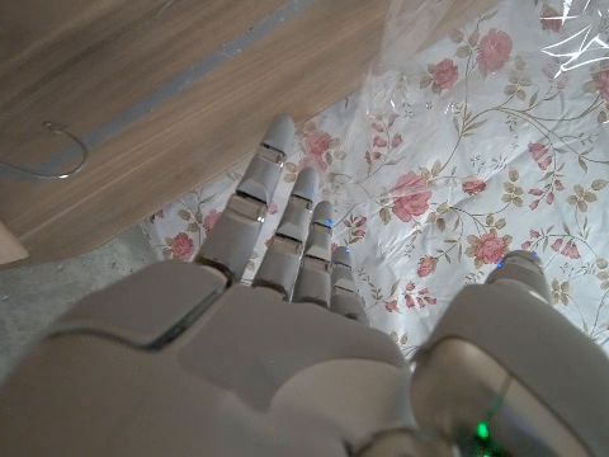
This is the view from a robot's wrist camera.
How much distance separates the camera from the thin metal hook located at (61,175)? approx. 30.6 cm
Depth of the surface at (105,179) from the viewer? approx. 36.2 cm
How far is the surface at (348,61) from where the picture was taken? approx. 38.9 cm
Give me the depth of the surface at (307,59). approx. 33.5 cm
